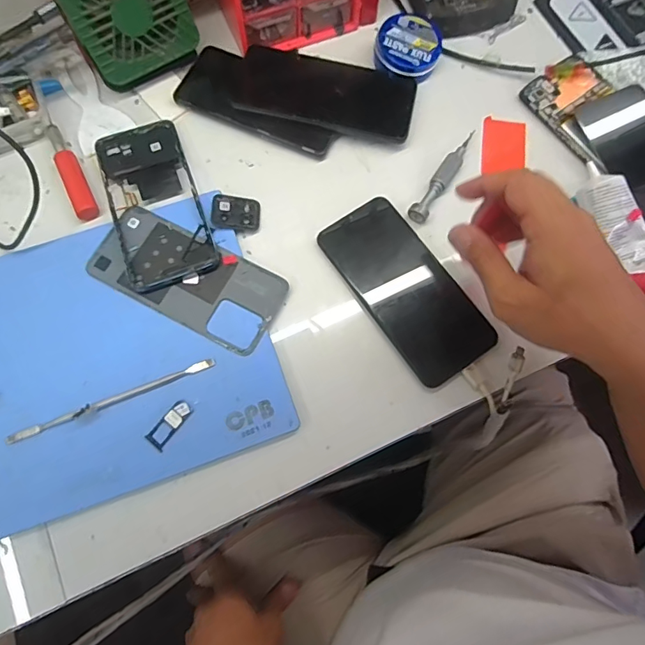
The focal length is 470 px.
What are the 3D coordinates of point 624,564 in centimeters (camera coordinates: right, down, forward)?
(29.8, 23.9, 47.2)

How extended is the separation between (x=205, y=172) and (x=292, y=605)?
1.461 feet

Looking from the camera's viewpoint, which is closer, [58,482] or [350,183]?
[58,482]

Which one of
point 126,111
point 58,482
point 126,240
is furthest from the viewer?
point 126,111

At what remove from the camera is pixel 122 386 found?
365 mm

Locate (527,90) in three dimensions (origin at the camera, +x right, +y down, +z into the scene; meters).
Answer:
(0.197, -0.225, 0.450)

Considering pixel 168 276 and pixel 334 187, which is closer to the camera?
pixel 168 276

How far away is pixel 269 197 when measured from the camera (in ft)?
1.382

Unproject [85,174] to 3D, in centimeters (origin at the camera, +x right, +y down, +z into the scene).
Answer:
(-21.9, -13.6, 42.3)

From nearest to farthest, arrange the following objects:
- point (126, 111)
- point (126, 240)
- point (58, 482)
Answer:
point (58, 482)
point (126, 240)
point (126, 111)

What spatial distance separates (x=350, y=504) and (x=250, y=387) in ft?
1.027

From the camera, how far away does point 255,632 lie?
1.383 ft

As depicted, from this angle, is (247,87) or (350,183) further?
(247,87)

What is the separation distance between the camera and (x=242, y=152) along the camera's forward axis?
434 millimetres

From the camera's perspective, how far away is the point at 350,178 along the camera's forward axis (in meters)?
0.425

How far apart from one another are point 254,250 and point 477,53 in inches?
11.87

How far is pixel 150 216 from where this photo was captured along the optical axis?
0.405m

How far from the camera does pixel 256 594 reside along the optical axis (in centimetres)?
48.7

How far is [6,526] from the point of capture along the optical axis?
339mm

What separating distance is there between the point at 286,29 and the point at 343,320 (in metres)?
0.309

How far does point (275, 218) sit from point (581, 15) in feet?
1.274

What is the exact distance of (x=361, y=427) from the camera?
0.369 metres

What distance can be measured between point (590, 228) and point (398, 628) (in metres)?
0.335
